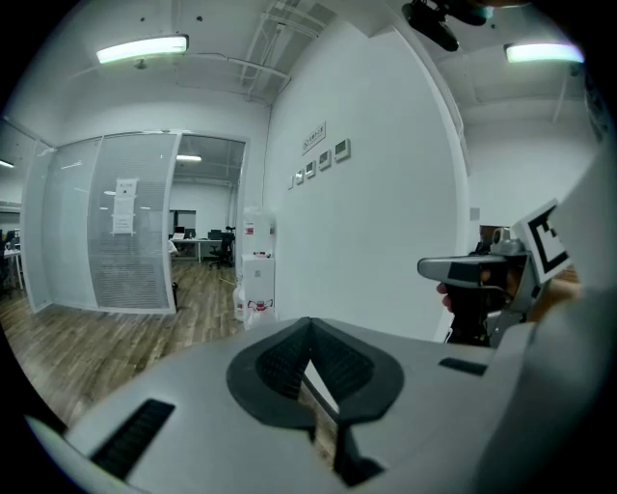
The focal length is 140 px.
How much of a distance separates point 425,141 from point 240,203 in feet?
6.25

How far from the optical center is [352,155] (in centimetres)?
53.7

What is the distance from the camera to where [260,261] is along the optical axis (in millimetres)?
1256

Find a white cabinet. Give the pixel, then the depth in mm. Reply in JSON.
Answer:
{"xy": [256, 266], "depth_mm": 1241}

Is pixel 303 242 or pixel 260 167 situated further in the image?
pixel 260 167

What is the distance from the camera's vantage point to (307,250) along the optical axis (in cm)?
86.1

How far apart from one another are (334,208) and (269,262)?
85.9 cm

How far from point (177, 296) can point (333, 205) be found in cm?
274.0

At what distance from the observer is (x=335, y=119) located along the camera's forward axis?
0.61 metres

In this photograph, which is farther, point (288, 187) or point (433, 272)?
point (288, 187)

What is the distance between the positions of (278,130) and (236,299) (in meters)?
1.98

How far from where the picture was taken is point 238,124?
62.67 inches

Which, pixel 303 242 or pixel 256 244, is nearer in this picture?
pixel 303 242

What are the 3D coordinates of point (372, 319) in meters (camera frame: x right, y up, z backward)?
(0.236, -0.261, -0.470)

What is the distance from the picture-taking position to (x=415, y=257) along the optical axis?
356 millimetres

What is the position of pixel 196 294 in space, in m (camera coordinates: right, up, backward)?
(-1.877, -0.802, -2.065)

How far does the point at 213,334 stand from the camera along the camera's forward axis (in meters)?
1.27

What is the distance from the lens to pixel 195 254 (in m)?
4.23
